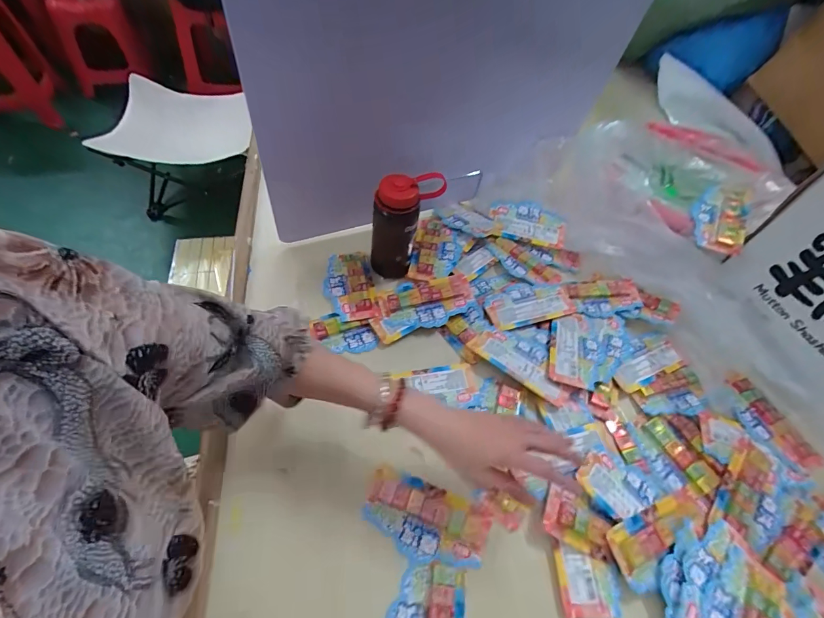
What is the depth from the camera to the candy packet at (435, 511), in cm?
43.5
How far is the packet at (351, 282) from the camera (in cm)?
60.8
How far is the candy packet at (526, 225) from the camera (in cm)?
69.7
